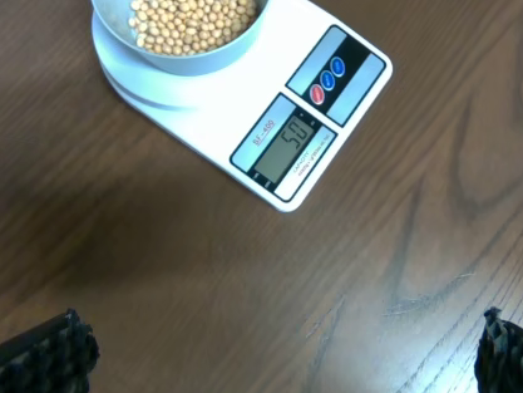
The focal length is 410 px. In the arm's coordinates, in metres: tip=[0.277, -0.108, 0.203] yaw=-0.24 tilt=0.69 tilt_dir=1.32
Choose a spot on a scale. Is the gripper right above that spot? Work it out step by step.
Scale: at (267, 114)
Spot straight below the gripper: (283, 312)
Gap right in the picture: about -0.015 m
Gap up in the picture: about 0.144 m
Picture right, in the arm's axes = (cos(yaw), sin(yaw)) = (cos(-0.24), sin(-0.24)) = (0.971, -0.238)
Picture up, in the arm's axes = (-sin(yaw), cos(yaw)) = (0.238, 0.971)
Move = gap right * picture right + gap up * picture up = -0.015 * (0.971, -0.238) + 0.144 * (0.238, 0.971) = (0.020, 0.143) m
Goal = tip + move = (0.277, -0.108) + (0.020, 0.143) = (0.297, 0.035) m
Distance to move = sqrt(0.020^2 + 0.143^2) = 0.144 m
Lined up (within 0.02 m)? 0.144 >= 0.02, so no
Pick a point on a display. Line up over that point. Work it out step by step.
Display: at (295, 134)
Spot straight below the gripper: (283, 312)
Gap right in the picture: about 0.006 m
Gap up in the picture: about 0.130 m
Picture right, in the arm's axes = (cos(yaw), sin(yaw)) = (cos(-0.24), sin(-0.24)) = (0.971, -0.238)
Picture up, in the arm's axes = (-sin(yaw), cos(yaw)) = (0.238, 0.971)
Move = gap right * picture right + gap up * picture up = 0.006 * (0.971, -0.238) + 0.130 * (0.238, 0.971) = (0.037, 0.125) m
Goal = tip + move = (0.277, -0.108) + (0.037, 0.125) = (0.314, 0.017) m
Distance to move = sqrt(0.037^2 + 0.125^2) = 0.130 m
Lined up before the move (within 0.02 m)? 0.130 >= 0.02, so no
